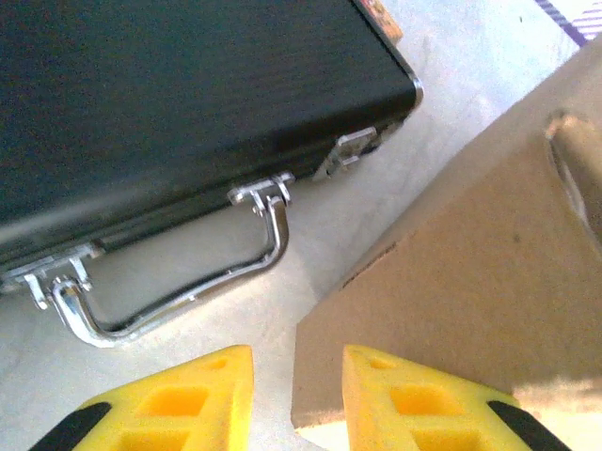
> distance from camera to the point at [63, 344]? Round it.
15 cm
> Work out how far the point at [64, 240] is from the camera's viewpoint. Round it.
13 cm
> Can you tell if the point at [68, 148] is more than 9 cm away from the camera? Reply YES or NO.
YES
> Need to know if the point at [540, 419] is further from the camera than the point at [217, 330]. Reply YES or NO.
NO
> Compute the depth of the point at [263, 271] in camera coordinates. Round it.
19 cm
> The point at [295, 265]: more than 40 cm from the lens or not? Reply YES or NO.
NO
